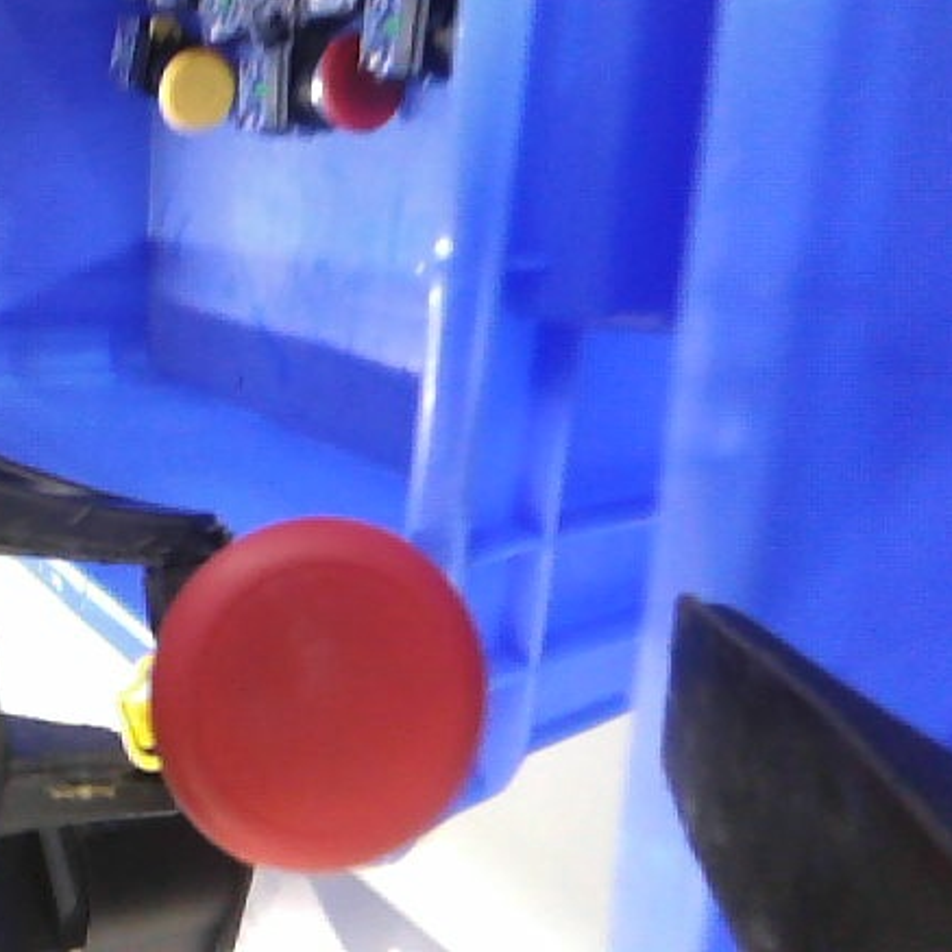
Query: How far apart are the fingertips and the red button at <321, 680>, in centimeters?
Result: 0.5 centimeters
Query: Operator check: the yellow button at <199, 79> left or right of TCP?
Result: Left
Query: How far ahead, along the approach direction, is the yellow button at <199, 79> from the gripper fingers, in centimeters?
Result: 40.8 centimeters
